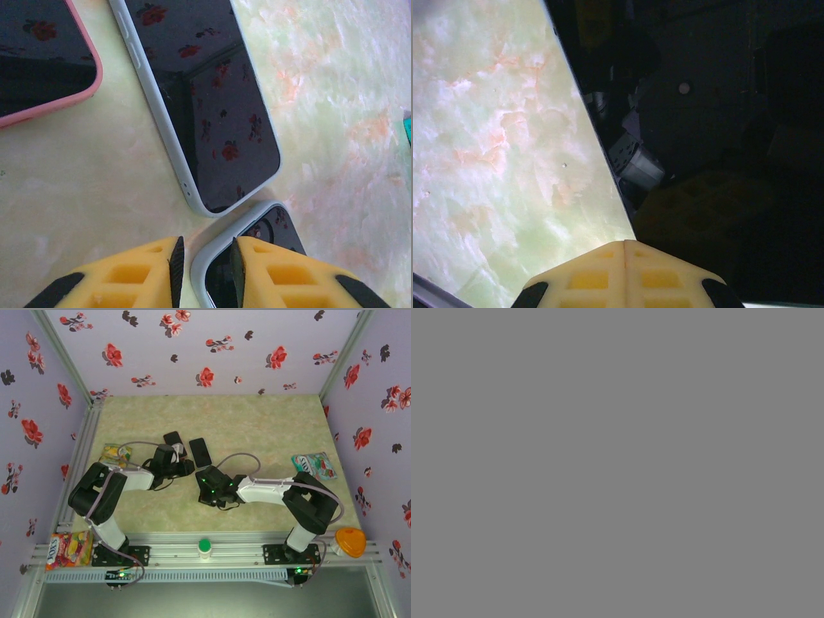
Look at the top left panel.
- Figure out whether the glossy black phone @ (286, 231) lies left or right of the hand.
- Right.
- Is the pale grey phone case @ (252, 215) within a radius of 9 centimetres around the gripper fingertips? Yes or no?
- Yes.
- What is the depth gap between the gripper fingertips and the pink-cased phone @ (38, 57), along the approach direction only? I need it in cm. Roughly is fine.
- 2 centimetres.
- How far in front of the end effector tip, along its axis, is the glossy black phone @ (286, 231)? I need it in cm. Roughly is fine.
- 4 centimetres.
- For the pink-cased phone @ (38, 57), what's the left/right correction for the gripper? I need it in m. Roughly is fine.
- 0.06 metres left.
